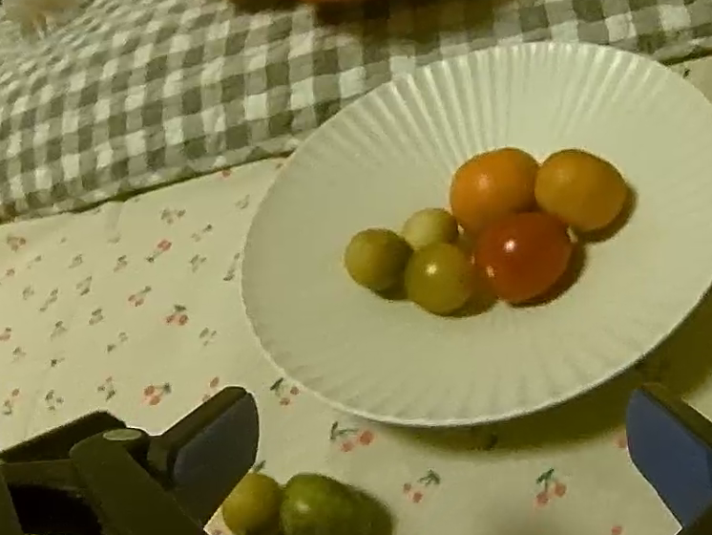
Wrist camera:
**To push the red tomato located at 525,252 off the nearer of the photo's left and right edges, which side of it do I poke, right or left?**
Left

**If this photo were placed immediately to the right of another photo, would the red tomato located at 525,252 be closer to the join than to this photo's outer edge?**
No

